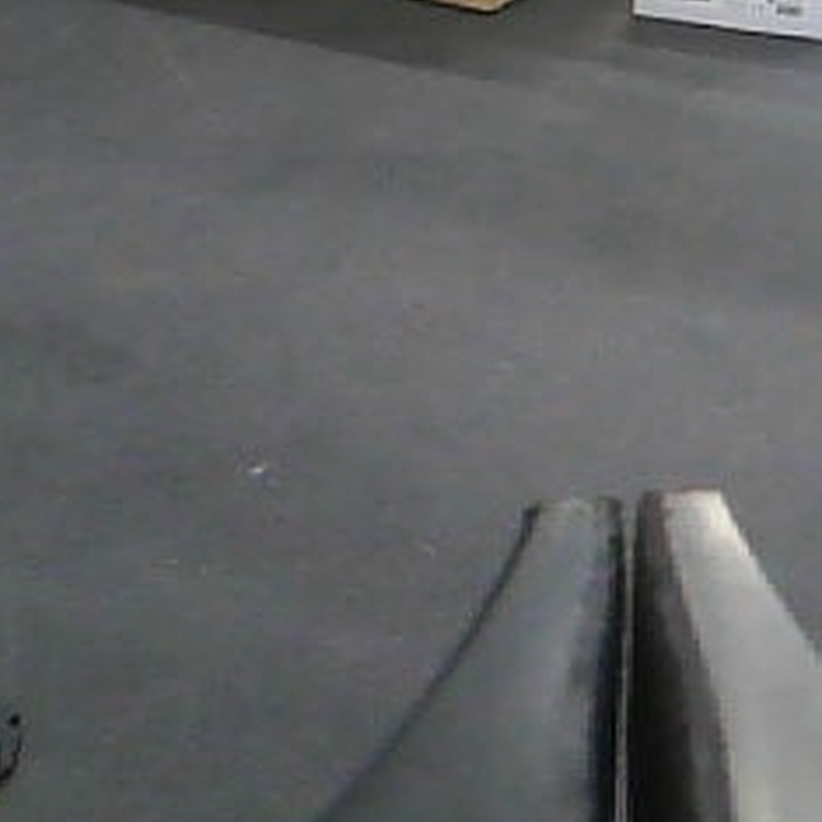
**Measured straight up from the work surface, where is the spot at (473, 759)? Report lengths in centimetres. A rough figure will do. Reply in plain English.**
The spot at (473, 759) is 30 centimetres above the work surface.

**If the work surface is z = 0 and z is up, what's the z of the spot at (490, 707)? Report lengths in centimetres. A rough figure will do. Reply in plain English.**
Measured up from the work surface, the spot at (490, 707) is at 30 centimetres.

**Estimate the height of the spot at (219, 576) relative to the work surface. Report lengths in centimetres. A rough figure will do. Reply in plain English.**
Relative to the work surface, the height of the spot at (219, 576) is 0 centimetres.

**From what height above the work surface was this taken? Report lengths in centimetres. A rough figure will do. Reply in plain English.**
The camera is 36 centimetres above the work surface.

